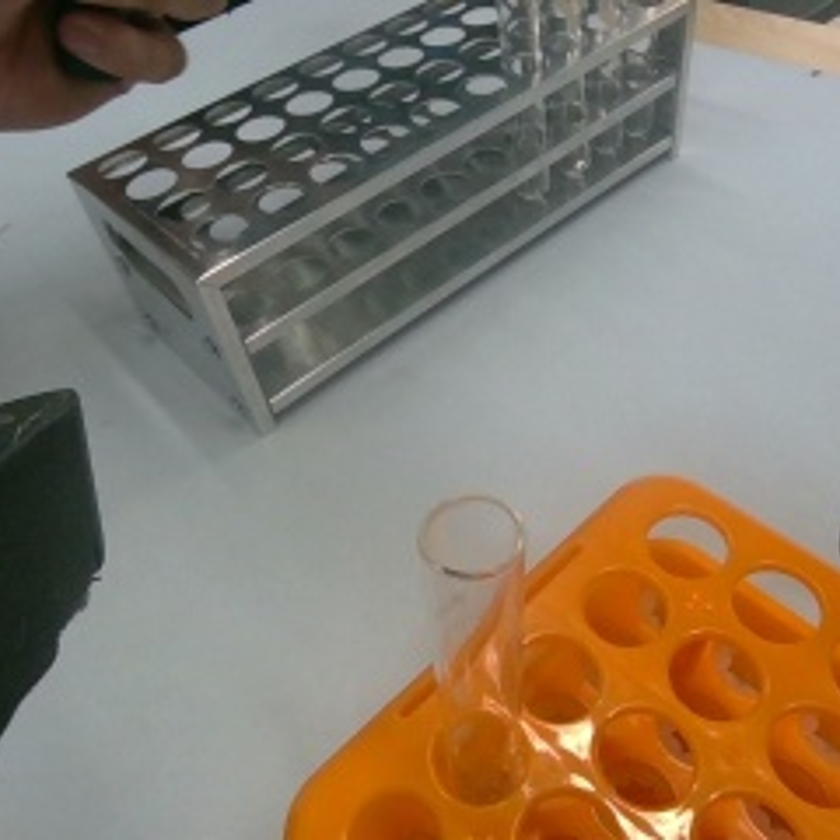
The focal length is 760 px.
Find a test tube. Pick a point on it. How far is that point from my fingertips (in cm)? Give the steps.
Where the fingertips would meet: pixel (475, 478), depth: about 11.2 cm
Test tube: pixel (470, 540), depth: about 11.2 cm
Ahead = object depth - fingertip depth = 11.2 - 11.2 = 0.0 cm
Right of the fingertips: about -0.1 cm
Down from the fingertips: about 0.9 cm
Total distance = sqrt(ahead^2 + right^2 + down^2) = sqrt(0.0^2 + (-0.1)^2 + 0.9^2) = 0.9 cm
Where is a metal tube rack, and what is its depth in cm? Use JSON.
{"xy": [316, 204], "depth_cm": 24.4}
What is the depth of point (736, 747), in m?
0.142
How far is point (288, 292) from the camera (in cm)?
26.0
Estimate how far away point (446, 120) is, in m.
0.270
